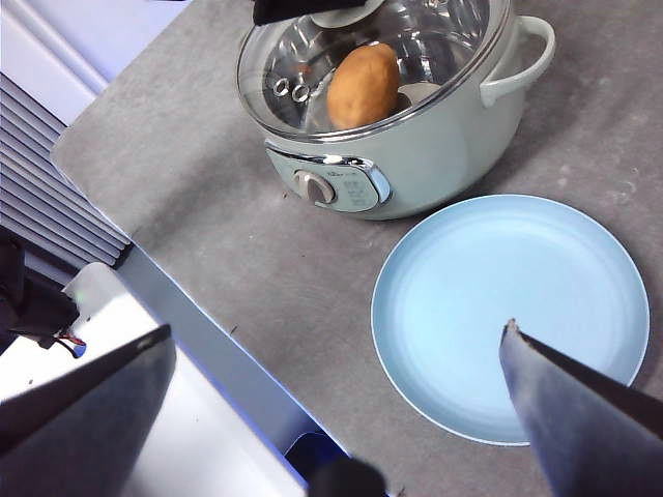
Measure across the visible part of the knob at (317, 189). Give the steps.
Physical span: about 3.9 cm
Edge pixels: (294, 179), (334, 196)
Apparent span = sqrt((334 - 294)^2 + (196 - 179)^2) = 43 px
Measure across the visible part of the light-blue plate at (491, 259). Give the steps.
Physical span: about 20.0 cm
Edge pixels: (392, 380), (620, 246)
Apparent span = sqrt((620 - 392)^2 + (380 - 246)^2) = 264 px
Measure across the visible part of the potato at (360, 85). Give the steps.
Physical span: about 6.6 cm
Edge pixels: (328, 91), (399, 80)
Apparent span = sqrt((399 - 328)^2 + (91 - 80)^2) = 72 px
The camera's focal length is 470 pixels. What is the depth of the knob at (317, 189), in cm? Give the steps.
Distance from the camera = focal length * physical span / apparent span = 470 * 3.9 / 43 = 42.6 cm
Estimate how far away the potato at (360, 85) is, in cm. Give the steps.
Distance from the camera = focal length * physical span / apparent span = 470 * 6.6 / 72 = 43.1 cm
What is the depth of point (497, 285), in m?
0.387
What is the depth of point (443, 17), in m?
0.449
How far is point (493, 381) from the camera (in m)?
0.354
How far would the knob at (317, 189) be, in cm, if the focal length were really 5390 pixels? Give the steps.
Distance from the camera = focal length * physical span / apparent span = 5390 * 3.9 / 43 = 488.9 cm
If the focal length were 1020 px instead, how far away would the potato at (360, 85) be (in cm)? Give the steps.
Distance from the camera = focal length * physical span / apparent span = 1020 * 6.6 / 72 = 93.5 cm
